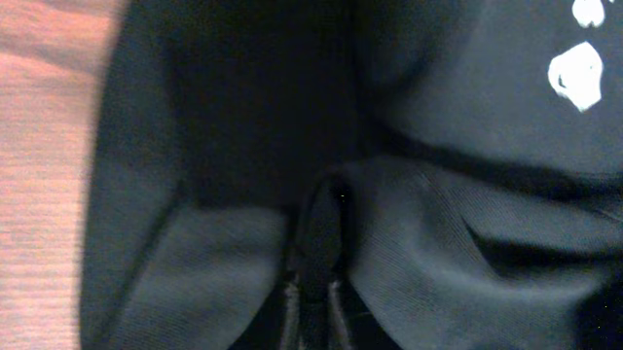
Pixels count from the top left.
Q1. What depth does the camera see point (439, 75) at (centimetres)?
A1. About 12.2 centimetres.

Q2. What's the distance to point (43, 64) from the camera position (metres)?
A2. About 0.106 metres.

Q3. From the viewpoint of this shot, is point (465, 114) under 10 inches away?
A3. Yep.

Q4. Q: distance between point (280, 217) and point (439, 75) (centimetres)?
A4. About 8.4 centimetres.

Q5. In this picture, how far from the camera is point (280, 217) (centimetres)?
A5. About 12.8 centimetres.

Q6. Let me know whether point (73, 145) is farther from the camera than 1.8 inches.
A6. Yep.

